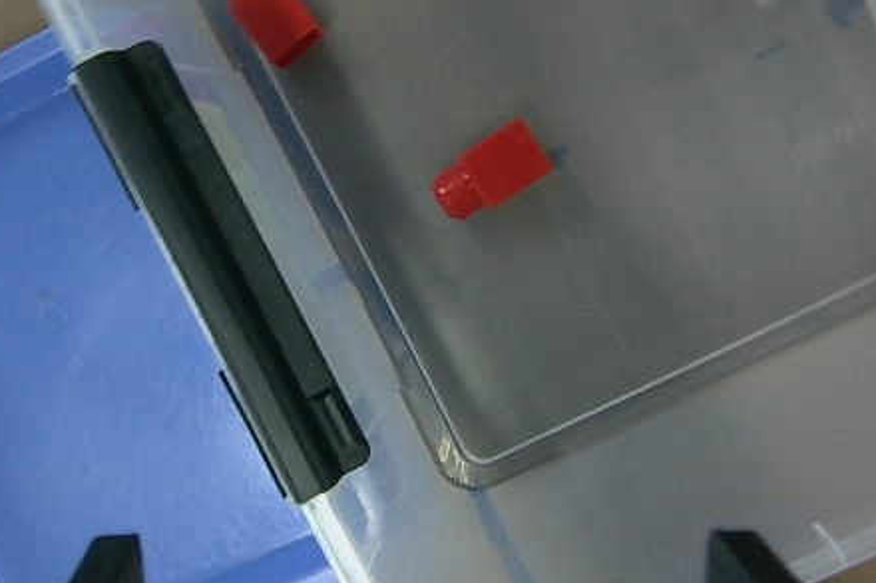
Looking at this frame, how far are the fingertips from the red block at (506,162)?

The fingertips are 31.4cm from the red block at (506,162).

